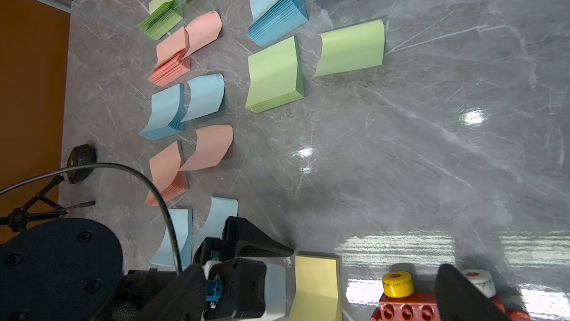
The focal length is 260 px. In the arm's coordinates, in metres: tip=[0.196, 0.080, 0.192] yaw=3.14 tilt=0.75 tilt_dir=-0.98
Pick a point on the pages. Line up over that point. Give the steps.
Pages: pixel (351, 48)
Spot straight below the gripper: (408, 209)
Gap right in the picture ≈ -0.052 m
Gap up in the picture ≈ 0.160 m
Picture right, in the arm's axes = (cos(yaw), sin(yaw)) = (cos(3.14), sin(3.14)) = (-1.000, 0.002)
Picture up, in the arm's axes = (-sin(yaw), cos(yaw)) = (-0.002, -1.000)
Move = gap right · picture right + gap up · picture up = -0.052 · (-1.000, 0.002) + 0.160 · (-0.002, -1.000) = (0.052, -0.160) m
Target = tip + move = (0.196, 0.080) + (0.052, -0.160) = (0.248, -0.080) m
Length of the move = √(0.052² + (-0.160)²) = 0.168 m
Lined up already (within 0.02 m)? 0.168 ≥ 0.02, so no
